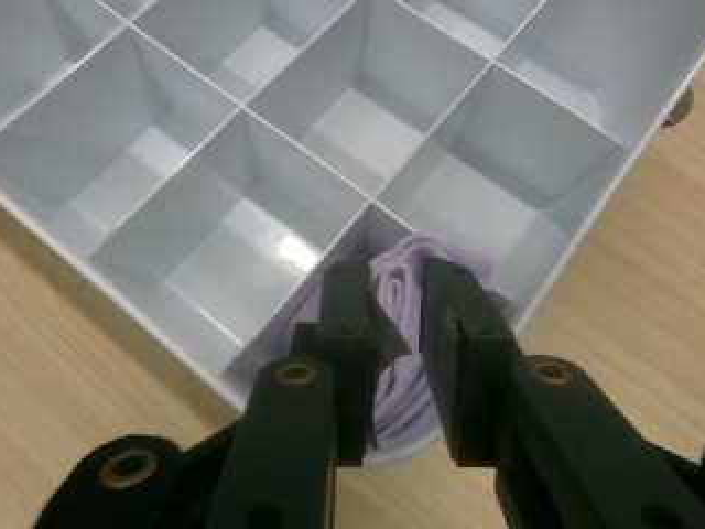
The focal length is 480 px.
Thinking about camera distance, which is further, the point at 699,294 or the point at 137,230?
the point at 699,294

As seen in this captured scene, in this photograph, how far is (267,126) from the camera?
0.18 meters

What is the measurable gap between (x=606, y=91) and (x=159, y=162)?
227 millimetres

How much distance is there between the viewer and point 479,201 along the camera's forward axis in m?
0.23

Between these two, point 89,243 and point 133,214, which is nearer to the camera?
point 133,214

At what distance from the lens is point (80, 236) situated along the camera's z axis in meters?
0.22

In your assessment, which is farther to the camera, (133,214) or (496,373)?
(133,214)

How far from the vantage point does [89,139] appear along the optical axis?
210 mm

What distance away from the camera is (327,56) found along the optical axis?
0.21m

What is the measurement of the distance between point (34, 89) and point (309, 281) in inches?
7.44

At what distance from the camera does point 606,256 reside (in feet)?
0.76

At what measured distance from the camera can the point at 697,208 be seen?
24.0 centimetres

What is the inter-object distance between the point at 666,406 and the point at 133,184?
265 mm

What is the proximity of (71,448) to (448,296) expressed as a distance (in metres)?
0.18

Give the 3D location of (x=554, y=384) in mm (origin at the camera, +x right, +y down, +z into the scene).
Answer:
(29, 17, 68)

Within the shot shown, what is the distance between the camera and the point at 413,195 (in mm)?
229

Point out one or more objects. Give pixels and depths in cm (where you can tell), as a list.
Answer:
- tray (514, 168): 23.1 cm
- purple cloth (399, 281)

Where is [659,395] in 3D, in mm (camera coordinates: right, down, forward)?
(137, 58, 212)
